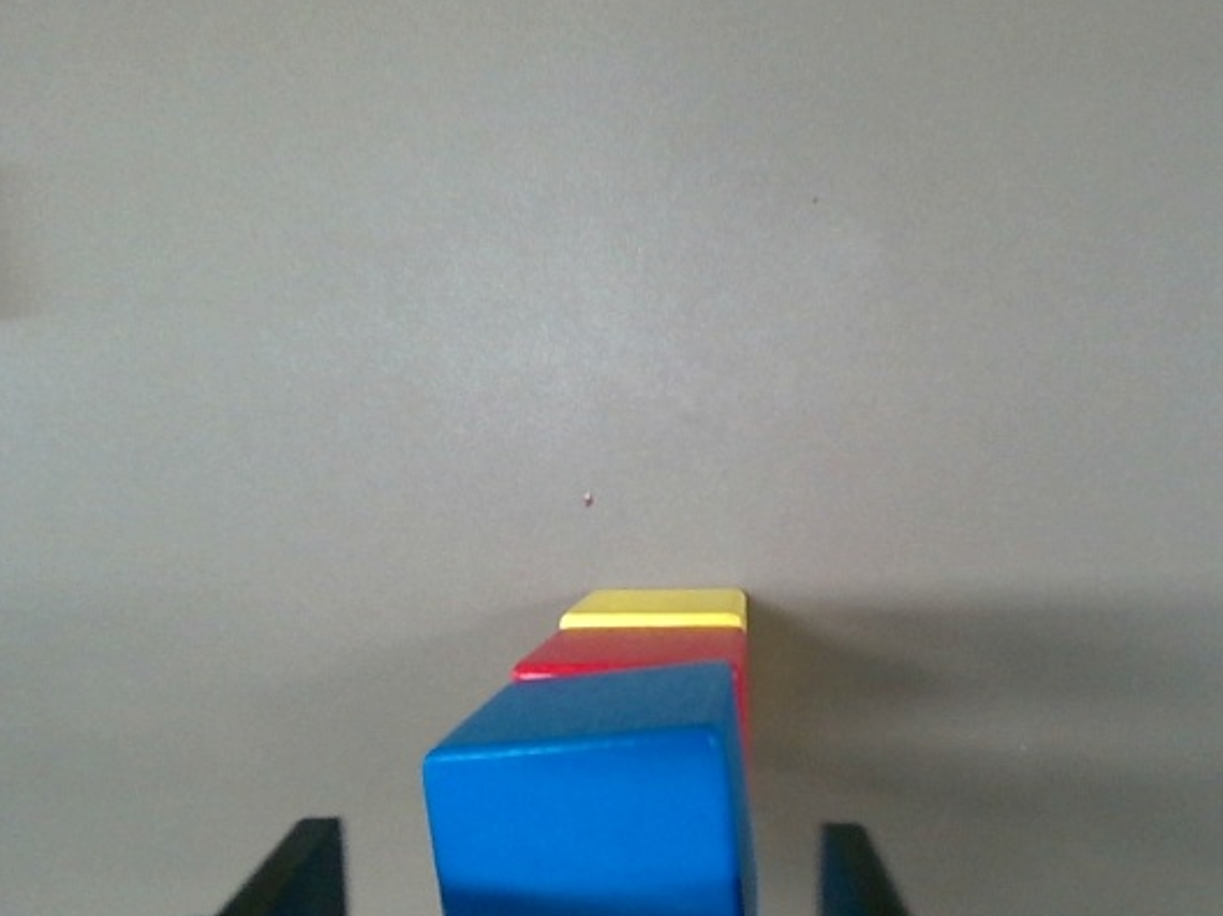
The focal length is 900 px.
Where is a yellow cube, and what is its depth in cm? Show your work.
Location: (650, 607)
Edge pixels: (572, 607), (745, 609)
Apparent size = sqrt((745 - 572)**2 + (609 - 607)**2) = 173 px
True size ~ 4.9 cm
Distance = focal length * true size / apparent size = 900 * 4.9 / 173 = 25.5 cm
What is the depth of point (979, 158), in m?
0.259
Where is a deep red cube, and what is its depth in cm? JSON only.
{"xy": [611, 655], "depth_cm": 19.3}
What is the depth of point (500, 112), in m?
0.274
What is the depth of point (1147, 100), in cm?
25.3
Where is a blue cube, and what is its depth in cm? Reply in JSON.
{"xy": [593, 863], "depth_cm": 13.4}
